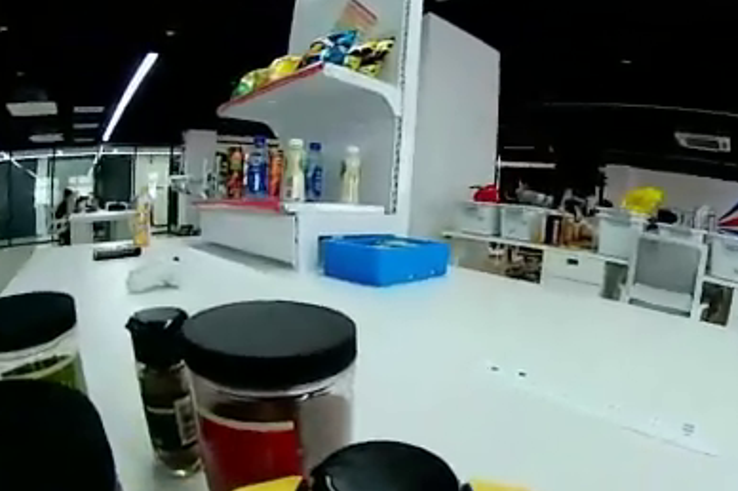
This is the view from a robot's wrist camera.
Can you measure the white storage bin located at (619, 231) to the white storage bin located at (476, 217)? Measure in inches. 41.1
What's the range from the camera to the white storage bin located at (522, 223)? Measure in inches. 97.5
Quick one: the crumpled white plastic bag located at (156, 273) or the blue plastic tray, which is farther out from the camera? blue plastic tray
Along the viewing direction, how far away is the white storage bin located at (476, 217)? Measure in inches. 107.5
